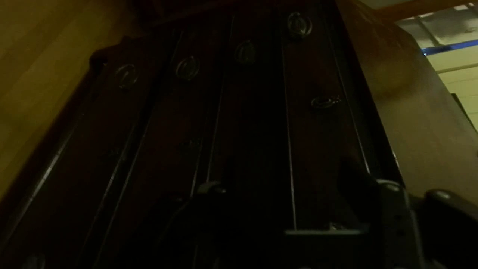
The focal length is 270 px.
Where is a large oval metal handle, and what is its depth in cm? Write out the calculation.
Pixel: (299, 23)
Opposite edges: (287, 25), (312, 25)
Apparent span = 312 - 287 = 25 px
Actual span ≈ 5.8 cm
Depth = focal length · actual span / apparent span = 270 · 5.8 / 25 = 62.6 cm
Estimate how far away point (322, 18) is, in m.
0.64
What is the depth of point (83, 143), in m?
0.64
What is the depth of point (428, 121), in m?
0.50
